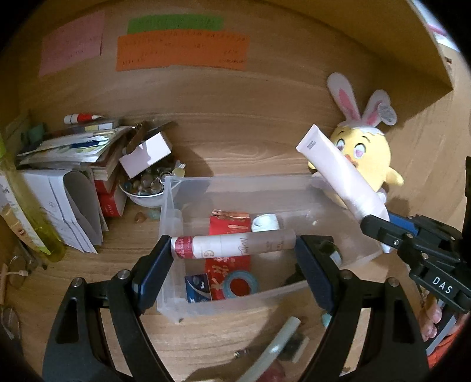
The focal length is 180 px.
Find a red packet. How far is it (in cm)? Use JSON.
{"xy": [223, 222], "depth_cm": 23.6}
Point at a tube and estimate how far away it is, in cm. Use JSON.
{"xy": [244, 243], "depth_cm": 11.0}
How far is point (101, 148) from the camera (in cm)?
15.1
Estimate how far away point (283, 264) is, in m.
0.23
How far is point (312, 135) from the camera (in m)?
0.16
